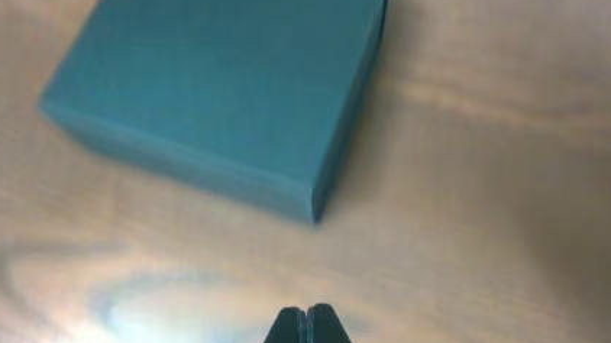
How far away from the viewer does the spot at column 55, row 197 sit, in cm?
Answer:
Its depth is about 38 centimeters.
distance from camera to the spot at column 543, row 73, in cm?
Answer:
The camera is 40 centimeters from the spot at column 543, row 73.
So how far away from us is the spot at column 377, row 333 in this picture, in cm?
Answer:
33 centimeters.
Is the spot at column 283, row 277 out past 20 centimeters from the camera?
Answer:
yes
